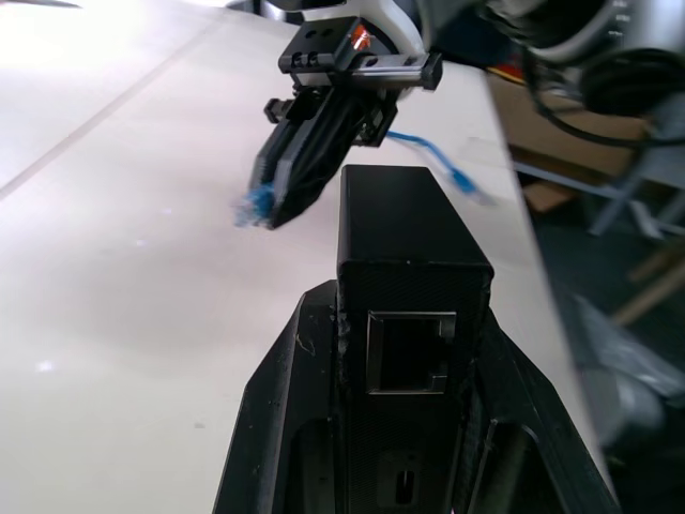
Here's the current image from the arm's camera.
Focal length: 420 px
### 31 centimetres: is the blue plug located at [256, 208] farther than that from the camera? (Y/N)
N

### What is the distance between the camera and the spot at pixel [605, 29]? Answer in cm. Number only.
22.8

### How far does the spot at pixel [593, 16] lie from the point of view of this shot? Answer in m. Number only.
0.226

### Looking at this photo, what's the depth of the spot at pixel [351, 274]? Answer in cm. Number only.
6.4

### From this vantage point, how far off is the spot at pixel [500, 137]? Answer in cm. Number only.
47.0

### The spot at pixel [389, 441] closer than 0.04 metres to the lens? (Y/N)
N

